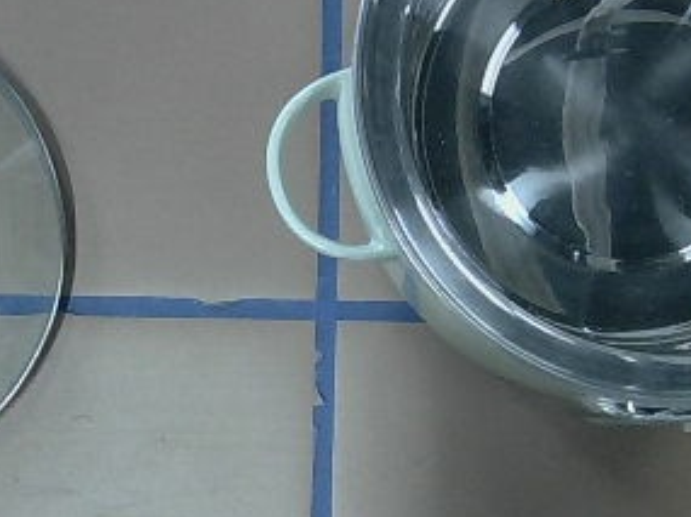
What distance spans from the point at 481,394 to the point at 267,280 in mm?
117

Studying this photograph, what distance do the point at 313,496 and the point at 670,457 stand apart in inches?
6.84

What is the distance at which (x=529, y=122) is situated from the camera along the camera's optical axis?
1.672ft

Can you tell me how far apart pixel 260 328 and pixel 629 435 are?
0.609ft

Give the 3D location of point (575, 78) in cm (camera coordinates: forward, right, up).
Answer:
(50.8, 10.1, 7.8)

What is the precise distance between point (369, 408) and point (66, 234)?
0.17m

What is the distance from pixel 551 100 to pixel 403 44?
10.6 cm

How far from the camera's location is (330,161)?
55.4 centimetres

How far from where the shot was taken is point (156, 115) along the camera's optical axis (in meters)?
0.56

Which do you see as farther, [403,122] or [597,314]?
[597,314]

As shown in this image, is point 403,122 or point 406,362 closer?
point 403,122

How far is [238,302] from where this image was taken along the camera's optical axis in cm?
55.2

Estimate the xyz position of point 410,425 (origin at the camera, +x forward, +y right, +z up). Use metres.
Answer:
(0.546, 0.032, -0.081)

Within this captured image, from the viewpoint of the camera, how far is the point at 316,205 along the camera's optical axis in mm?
552

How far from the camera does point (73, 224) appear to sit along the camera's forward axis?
55.7 cm

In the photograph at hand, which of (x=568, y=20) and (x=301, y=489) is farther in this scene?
(x=301, y=489)

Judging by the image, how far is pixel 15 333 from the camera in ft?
1.82

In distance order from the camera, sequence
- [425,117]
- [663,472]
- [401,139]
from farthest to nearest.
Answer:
[663,472], [425,117], [401,139]

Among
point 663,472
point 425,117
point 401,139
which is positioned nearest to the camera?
point 401,139

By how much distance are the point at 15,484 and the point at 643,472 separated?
1.008 feet

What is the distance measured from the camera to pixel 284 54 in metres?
0.56

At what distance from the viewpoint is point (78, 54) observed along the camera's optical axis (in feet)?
1.84

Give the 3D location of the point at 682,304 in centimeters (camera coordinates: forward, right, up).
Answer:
(49.4, 14.7, -2.0)
